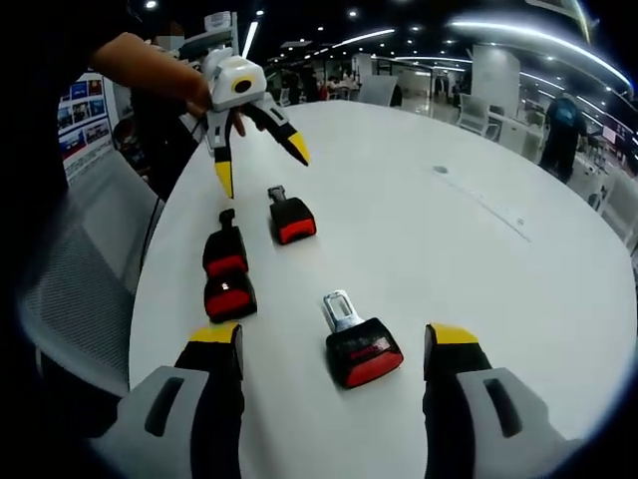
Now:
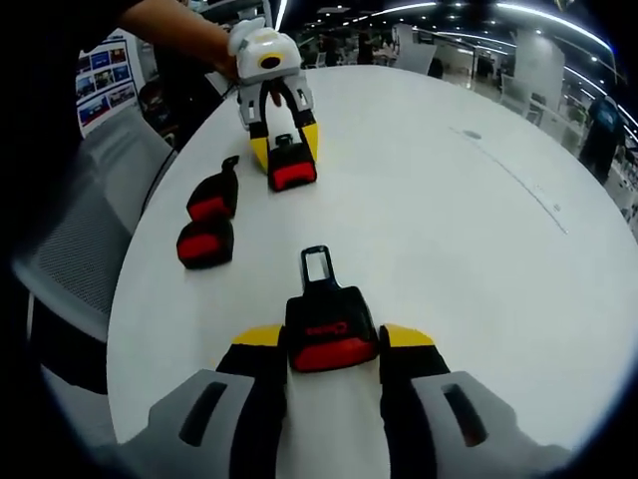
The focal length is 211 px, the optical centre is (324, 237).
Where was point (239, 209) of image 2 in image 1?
[251, 263]
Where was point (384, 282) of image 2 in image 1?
[391, 313]
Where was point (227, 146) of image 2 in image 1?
[217, 196]
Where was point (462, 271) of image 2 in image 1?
[447, 294]
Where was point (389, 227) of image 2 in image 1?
[385, 268]
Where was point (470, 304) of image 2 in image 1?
[458, 317]
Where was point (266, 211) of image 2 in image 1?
[278, 264]
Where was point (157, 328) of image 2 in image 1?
hidden
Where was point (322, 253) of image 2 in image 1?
[340, 297]
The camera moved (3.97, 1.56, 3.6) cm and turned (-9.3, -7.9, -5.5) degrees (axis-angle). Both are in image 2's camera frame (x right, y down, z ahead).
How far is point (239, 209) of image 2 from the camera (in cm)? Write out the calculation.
Match in image 1: (251, 263)
Lens distortion: small
With the camera's turn undone = (251, 263) rotated by (9.3, 7.9, 5.5) degrees = (282, 223)
Shift in x = 282 − 239 = 43 px
Pixels from centre = 282 − 324 = -42 px
Depth = (focal length × move right − pixels from centre × move ahead) ÷ shift = (211 × 3.97 − (-42) × 3.6) ÷ 43 = (837.67 − (-151.2)) ÷ 43 = 988.87 ÷ 43 = 23.0 cm
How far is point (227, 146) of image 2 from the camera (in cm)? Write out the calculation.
Match in image 1: (217, 196)
Lens distortion: too large to triangulate
Estimated depth ≈ 36.7 cm
